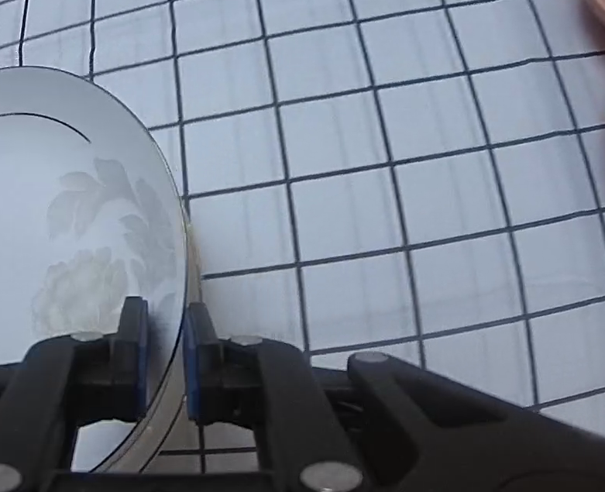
Judging by eye, the surface at [482, 332] is 23.6 centimetres from the camera.
Judging by eye, the surface at [400, 301] is 24.3 centimetres from the camera.
Judging by eye, the surface at [416, 397] is 8.9 centimetres from the camera.
Judging by eye, the surface at [209, 393] is 9.6 centimetres from the camera.
Judging by eye, the surface at [268, 219] is 25.8 centimetres from the camera.
Judging by eye, the surface at [27, 10] is 30.4 centimetres from the camera.
